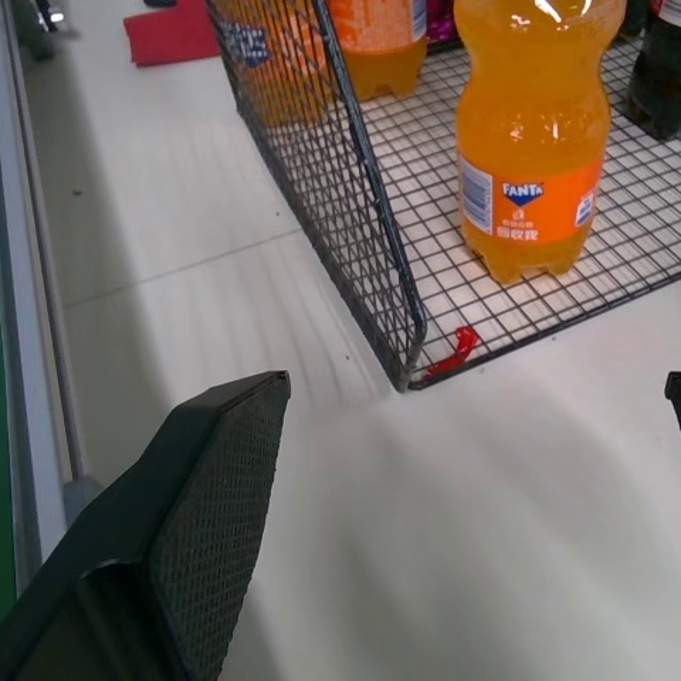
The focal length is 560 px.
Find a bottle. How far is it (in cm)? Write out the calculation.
Position in the image: (528, 126)
Edge pixels: (458, 141), (607, 141)
Size in the image = 607 − 458 = 149 px
Actual size ≈ 5.9 cm
Depth = focal length × actual size / size in the image = 560 × 5.9 / 149 = 22.2 cm
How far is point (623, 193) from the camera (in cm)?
31.1
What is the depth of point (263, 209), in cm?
30.9
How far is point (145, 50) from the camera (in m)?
0.41
